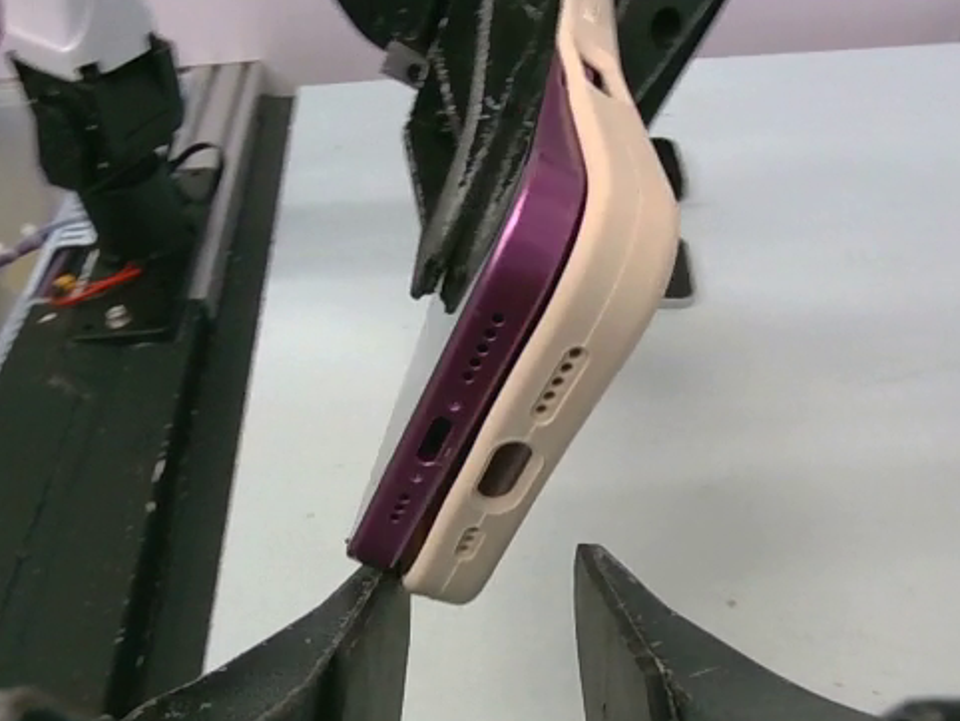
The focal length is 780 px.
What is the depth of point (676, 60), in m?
0.200
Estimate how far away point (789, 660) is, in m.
0.350
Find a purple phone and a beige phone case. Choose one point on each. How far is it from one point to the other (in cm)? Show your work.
Purple phone: at (465, 353), depth ≈ 10.0 cm
Beige phone case: at (606, 295), depth ≈ 9.6 cm
Gap in the image plane ≈ 1.9 cm
Depth gap = 10.0 - 9.6 = 0.4 cm
Total distance = √(gap in the image plane² + depth gap²) = √(1.9² + 0.4²) = 1.9 cm
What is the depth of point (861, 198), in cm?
58.5
